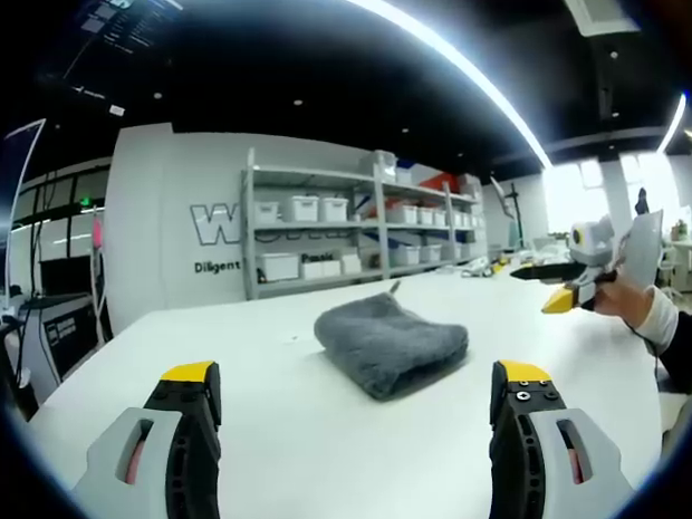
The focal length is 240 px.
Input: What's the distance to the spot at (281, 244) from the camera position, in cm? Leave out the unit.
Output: 272.0
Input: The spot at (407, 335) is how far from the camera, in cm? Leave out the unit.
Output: 29.7
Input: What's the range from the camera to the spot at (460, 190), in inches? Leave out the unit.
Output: 177.8
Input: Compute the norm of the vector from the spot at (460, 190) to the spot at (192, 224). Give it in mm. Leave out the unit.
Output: 4859
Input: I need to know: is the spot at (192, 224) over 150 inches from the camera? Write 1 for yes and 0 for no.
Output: 0
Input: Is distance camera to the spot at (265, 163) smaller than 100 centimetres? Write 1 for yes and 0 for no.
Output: 0
